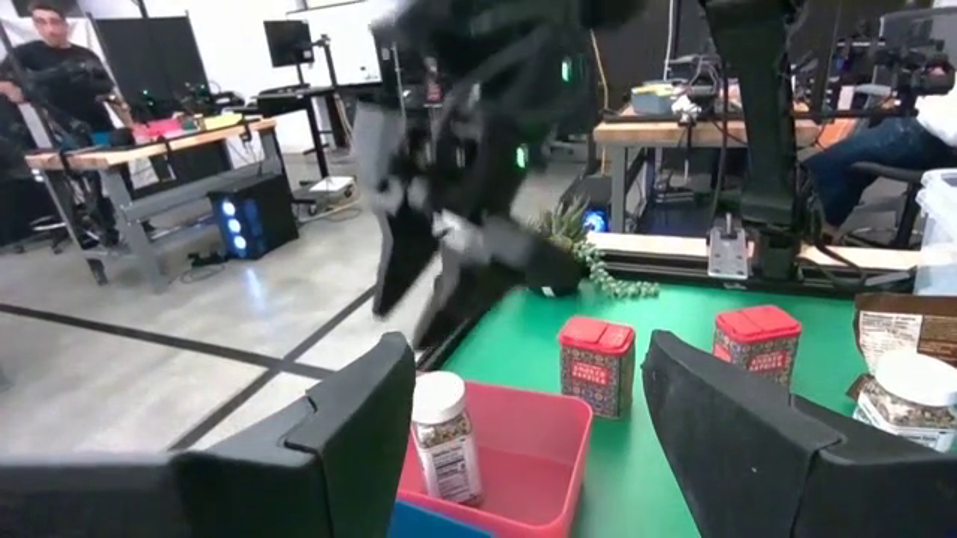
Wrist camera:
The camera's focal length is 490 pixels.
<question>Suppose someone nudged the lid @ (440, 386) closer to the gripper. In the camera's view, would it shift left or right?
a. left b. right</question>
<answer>b.</answer>
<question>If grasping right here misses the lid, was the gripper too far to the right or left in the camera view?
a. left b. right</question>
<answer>b.</answer>
